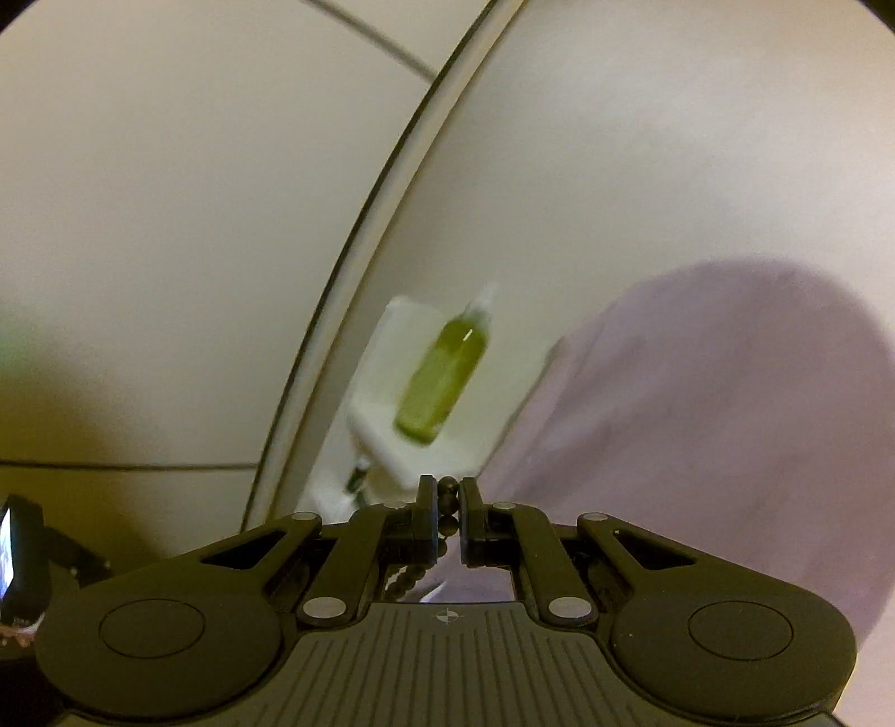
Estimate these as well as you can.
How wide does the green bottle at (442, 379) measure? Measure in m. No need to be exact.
0.05 metres
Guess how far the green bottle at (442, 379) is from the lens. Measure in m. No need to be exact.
0.42 metres
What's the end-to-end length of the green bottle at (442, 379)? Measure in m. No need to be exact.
0.19 metres
